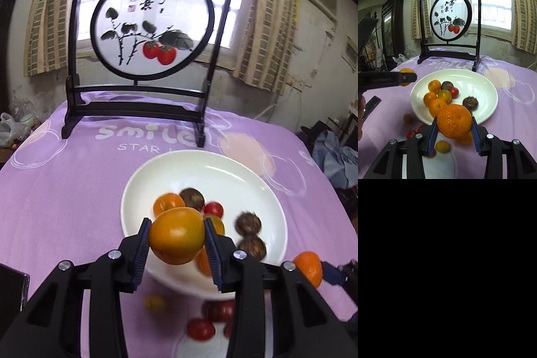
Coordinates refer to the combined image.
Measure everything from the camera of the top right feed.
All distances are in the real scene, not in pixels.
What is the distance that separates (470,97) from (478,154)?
5.68 inches

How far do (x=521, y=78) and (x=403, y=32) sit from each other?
1757 millimetres

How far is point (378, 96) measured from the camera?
0.314 m

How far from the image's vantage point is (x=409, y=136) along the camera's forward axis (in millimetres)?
164

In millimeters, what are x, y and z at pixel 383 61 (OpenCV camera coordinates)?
(-1322, -584, 1459)

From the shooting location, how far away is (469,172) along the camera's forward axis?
0.374 feet

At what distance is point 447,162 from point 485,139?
0.126 meters

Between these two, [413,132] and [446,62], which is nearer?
[413,132]

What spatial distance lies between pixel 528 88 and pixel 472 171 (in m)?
0.373

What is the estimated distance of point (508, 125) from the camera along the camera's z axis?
0.181 m

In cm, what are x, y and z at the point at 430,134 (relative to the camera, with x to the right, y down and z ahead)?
(-1.7, 4.2, 7.8)

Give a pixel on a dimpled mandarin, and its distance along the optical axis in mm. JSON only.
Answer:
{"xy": [454, 121], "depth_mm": 95}

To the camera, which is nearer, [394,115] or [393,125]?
[393,125]

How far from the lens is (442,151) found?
5.68 inches

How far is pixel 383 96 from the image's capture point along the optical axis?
0.308 meters

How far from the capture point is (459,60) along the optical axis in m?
0.510

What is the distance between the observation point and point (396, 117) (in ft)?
0.755

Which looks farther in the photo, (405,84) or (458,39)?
(458,39)
